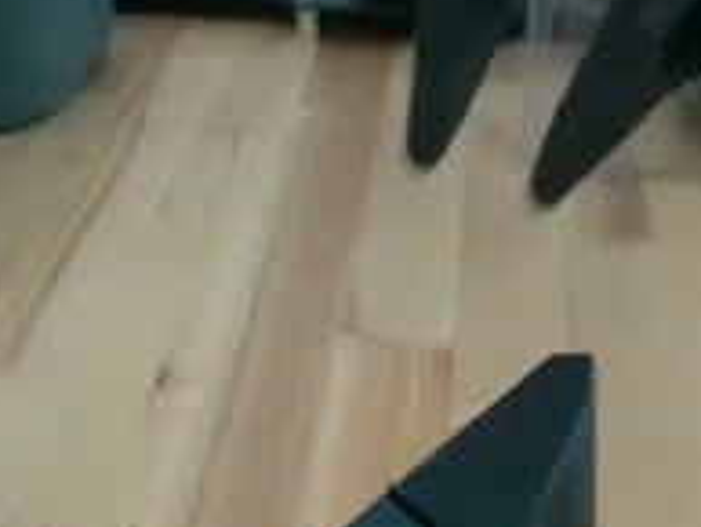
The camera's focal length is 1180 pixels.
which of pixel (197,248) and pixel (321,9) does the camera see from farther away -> pixel (321,9)
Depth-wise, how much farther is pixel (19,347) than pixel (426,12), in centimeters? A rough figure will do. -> ~22 cm
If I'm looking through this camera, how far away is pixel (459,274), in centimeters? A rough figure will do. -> ~50 cm
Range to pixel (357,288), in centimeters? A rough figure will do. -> ~49 cm
